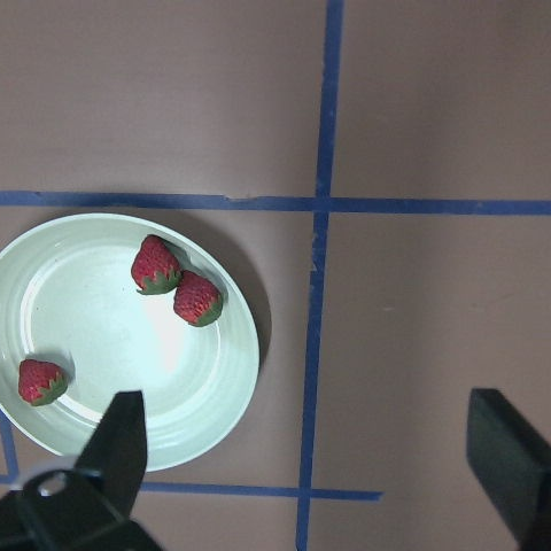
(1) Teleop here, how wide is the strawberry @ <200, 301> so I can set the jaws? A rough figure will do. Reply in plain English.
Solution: The strawberry @ <200, 301> is roughly 0.03 metres across.
